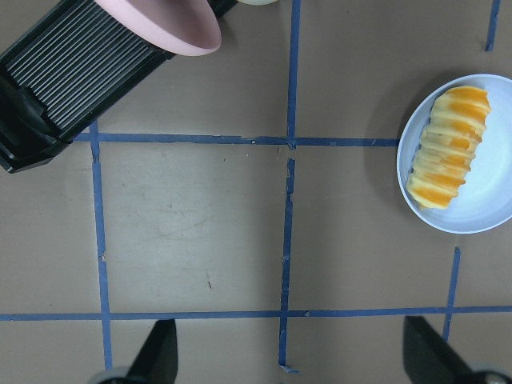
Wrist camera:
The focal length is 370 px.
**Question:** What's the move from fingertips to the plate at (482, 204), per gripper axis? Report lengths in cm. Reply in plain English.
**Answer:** Estimate: 28.8 centimeters right, 0.4 centimeters up and 34.5 centimeters forward.

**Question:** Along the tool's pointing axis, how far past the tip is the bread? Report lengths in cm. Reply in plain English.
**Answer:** I'd say 29.0 centimeters.

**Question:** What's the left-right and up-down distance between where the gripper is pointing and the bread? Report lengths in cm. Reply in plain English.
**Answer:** 21.2 centimeters right and 8.9 centimeters up to line up with the bread.

